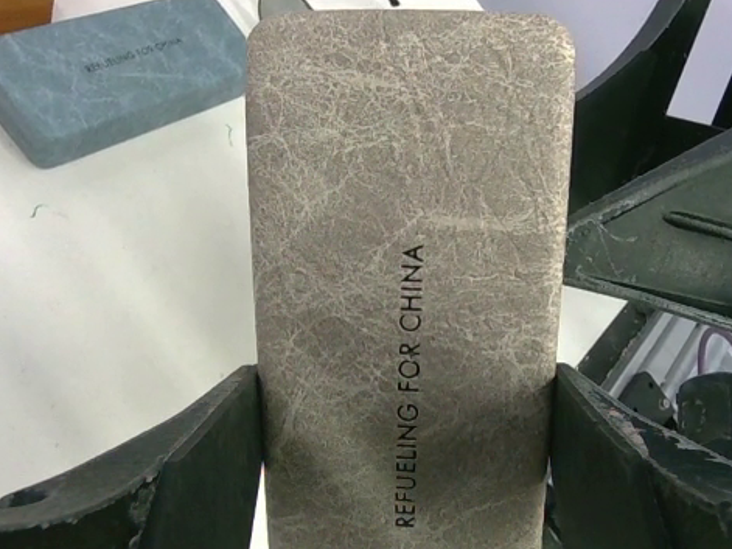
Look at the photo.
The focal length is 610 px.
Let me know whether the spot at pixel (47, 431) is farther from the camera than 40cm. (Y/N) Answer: N
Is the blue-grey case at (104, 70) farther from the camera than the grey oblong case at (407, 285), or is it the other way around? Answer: The blue-grey case
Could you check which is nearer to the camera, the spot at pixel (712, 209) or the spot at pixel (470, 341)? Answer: The spot at pixel (470, 341)
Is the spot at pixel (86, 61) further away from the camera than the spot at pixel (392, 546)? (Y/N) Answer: Y
